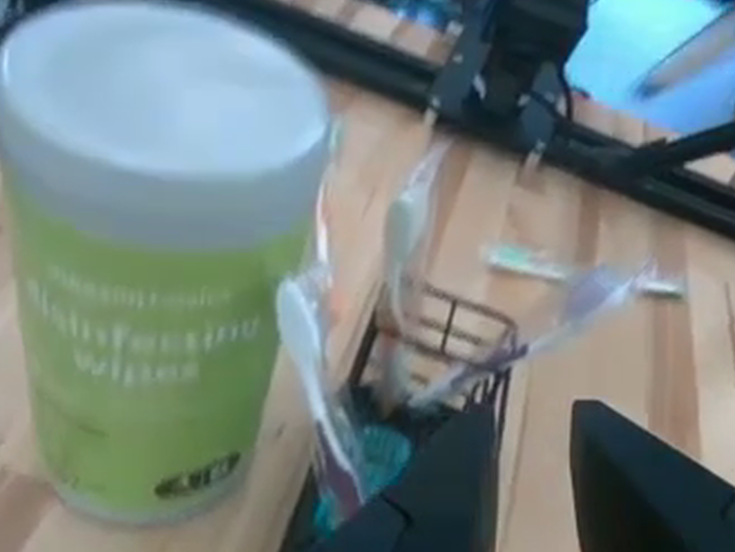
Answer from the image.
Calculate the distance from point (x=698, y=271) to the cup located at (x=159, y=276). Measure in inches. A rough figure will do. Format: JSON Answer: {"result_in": 21}
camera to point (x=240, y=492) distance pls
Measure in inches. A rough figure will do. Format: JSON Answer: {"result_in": 15}
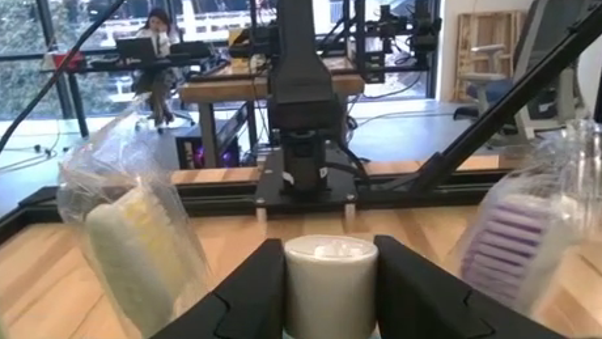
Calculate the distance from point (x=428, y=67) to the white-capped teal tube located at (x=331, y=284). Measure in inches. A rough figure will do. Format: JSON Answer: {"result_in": 70}
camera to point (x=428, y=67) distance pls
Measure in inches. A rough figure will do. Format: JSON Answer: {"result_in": 68}
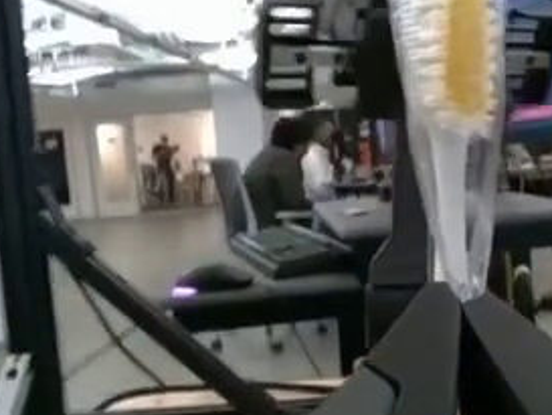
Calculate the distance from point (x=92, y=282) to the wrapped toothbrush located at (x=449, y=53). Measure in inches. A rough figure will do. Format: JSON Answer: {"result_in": 23}
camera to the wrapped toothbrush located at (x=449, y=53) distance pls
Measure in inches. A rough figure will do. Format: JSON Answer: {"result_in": 4}
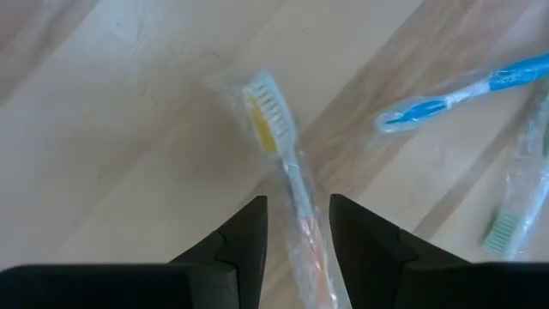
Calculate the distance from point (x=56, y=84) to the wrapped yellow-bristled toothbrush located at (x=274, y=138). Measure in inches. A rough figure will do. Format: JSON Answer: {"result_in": 3}
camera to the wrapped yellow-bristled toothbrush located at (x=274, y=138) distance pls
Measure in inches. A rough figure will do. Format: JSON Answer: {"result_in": 5}
